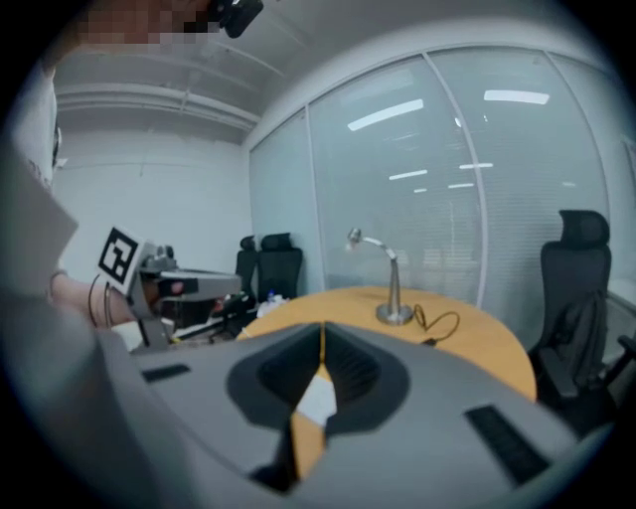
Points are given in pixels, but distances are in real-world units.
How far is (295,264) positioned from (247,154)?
69.28 inches

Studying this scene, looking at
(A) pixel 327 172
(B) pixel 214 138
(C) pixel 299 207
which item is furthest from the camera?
(B) pixel 214 138

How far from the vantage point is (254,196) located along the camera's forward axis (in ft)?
5.74

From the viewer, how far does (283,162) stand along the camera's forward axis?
136.9 cm

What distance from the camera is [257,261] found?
4.784 ft

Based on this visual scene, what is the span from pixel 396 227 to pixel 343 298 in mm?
524

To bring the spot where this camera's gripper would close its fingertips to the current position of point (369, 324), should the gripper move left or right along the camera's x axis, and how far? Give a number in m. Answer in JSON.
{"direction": "right", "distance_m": 0.190}

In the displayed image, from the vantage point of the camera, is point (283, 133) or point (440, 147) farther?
point (283, 133)

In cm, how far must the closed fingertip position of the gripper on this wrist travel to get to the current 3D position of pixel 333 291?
84.0

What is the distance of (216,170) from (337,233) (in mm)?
1870

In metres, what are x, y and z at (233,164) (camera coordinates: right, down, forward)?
(-1.272, -1.233, 1.785)

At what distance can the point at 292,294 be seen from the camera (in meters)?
1.25

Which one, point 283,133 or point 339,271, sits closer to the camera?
point 339,271

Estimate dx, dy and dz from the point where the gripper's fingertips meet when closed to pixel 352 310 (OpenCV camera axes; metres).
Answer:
(0.147, 0.225, 0.550)

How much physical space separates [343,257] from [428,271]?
577mm

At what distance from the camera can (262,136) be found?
1510mm

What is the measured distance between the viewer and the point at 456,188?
0.60 metres

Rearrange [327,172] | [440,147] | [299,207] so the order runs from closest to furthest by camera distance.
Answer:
[440,147]
[327,172]
[299,207]

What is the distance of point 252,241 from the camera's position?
1.67 m

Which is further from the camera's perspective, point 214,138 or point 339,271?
point 214,138

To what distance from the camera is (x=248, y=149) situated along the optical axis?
1.73m

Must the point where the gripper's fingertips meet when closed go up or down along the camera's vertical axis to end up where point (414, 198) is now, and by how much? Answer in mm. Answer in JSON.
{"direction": "up", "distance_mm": 352}

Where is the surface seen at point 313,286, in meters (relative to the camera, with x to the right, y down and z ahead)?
(-0.077, 0.330, 1.338)

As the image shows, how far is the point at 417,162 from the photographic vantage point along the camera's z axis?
2.301 feet

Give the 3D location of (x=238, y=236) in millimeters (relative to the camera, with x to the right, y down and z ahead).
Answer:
(-1130, -196, 1855)

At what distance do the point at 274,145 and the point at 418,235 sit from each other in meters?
1.67

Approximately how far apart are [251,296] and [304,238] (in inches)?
35.47
